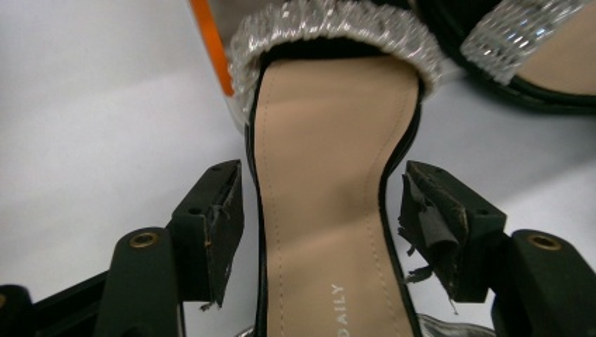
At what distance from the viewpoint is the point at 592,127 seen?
178mm

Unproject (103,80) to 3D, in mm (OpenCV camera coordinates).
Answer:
(-116, -52, 180)

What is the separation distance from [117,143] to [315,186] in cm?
11.6

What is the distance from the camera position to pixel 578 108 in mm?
158

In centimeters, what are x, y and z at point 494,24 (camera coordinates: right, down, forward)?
(10.0, -7.4, 15.5)

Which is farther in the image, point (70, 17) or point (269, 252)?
point (70, 17)

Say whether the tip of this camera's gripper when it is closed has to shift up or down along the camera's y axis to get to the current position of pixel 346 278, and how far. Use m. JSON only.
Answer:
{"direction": "down", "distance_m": 0.028}

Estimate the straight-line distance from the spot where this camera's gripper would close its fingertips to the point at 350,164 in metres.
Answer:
0.02

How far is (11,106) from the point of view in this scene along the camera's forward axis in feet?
0.57

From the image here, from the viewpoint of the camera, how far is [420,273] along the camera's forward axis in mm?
143

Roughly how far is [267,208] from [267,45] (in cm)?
6.4

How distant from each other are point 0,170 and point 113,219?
0.07 metres

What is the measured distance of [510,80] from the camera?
159 millimetres

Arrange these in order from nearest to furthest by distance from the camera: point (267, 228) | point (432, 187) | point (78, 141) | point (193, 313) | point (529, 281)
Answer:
1. point (529, 281)
2. point (432, 187)
3. point (267, 228)
4. point (193, 313)
5. point (78, 141)

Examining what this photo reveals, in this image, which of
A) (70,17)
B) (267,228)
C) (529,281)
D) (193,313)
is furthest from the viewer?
(70,17)

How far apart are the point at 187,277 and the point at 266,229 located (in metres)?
0.04

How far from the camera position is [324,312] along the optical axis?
0.307ft

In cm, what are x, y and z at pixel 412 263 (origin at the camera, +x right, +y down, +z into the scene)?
(5.5, 4.6, 14.6)

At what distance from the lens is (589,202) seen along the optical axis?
160 millimetres

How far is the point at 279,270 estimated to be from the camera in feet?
0.33

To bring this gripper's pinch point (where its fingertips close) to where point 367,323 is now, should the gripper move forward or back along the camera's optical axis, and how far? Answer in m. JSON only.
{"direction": "back", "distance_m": 0.022}

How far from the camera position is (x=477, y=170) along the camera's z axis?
0.543ft

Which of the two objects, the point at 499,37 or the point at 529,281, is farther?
the point at 499,37

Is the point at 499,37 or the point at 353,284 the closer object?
the point at 353,284

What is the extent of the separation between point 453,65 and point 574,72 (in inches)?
2.33

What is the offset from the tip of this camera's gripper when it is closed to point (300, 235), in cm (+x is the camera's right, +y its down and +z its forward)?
(-0.9, 1.6, -0.7)
